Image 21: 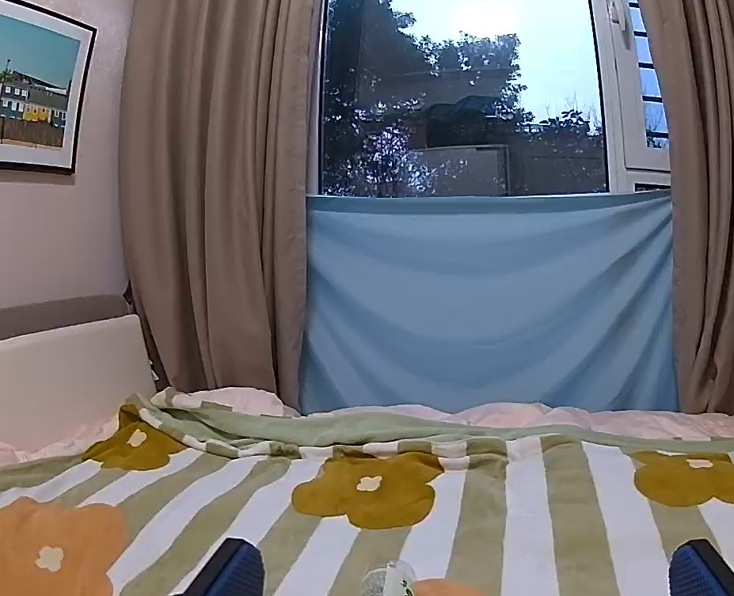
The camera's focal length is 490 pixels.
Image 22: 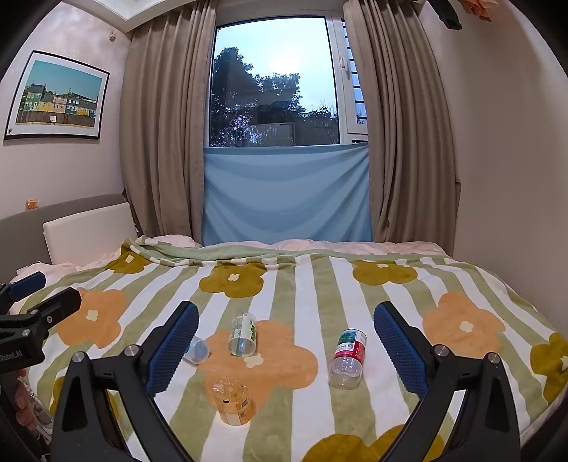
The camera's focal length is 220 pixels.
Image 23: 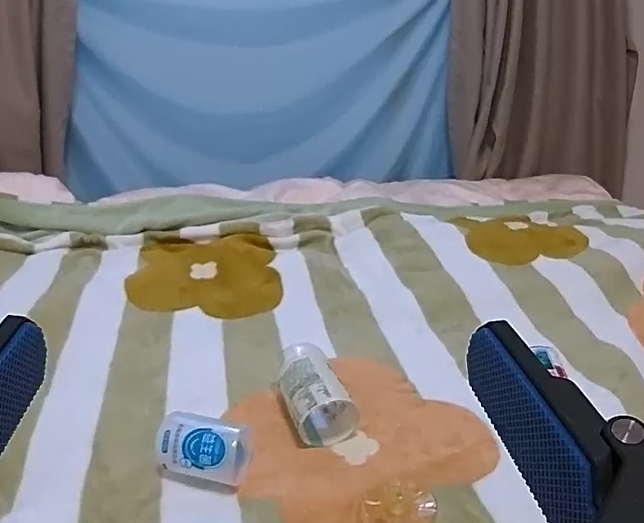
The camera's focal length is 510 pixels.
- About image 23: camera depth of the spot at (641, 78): 1.16m
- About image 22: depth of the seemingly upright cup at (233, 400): 0.25m
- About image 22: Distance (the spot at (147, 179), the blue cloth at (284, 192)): 0.87m
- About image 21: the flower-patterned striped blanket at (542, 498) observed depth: 0.64m
